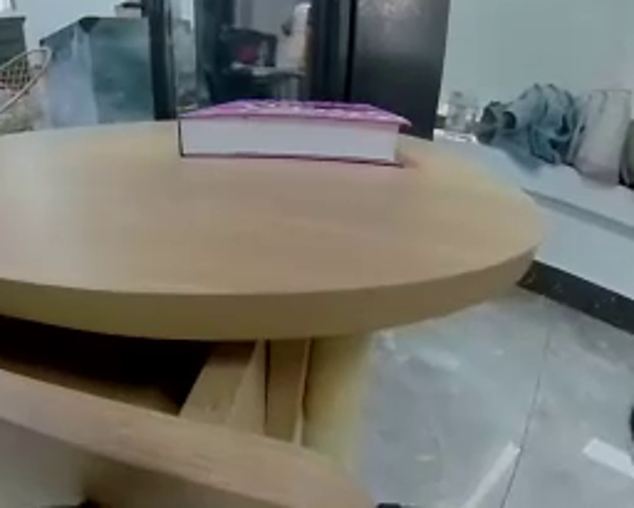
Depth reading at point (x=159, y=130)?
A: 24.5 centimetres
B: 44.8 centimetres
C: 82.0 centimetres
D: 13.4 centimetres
B: 44.8 centimetres
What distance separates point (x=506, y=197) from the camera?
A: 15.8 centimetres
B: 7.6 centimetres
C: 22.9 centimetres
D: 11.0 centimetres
C: 22.9 centimetres
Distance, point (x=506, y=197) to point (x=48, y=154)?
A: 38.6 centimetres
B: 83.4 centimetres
A: 38.6 centimetres
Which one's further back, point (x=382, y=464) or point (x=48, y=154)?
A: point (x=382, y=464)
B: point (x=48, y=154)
A: point (x=382, y=464)
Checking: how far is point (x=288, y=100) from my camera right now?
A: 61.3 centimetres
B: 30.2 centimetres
A: 61.3 centimetres
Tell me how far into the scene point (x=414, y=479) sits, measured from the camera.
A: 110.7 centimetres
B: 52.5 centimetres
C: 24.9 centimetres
B: 52.5 centimetres
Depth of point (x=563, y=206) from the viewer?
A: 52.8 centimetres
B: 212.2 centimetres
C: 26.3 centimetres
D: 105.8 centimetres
D: 105.8 centimetres
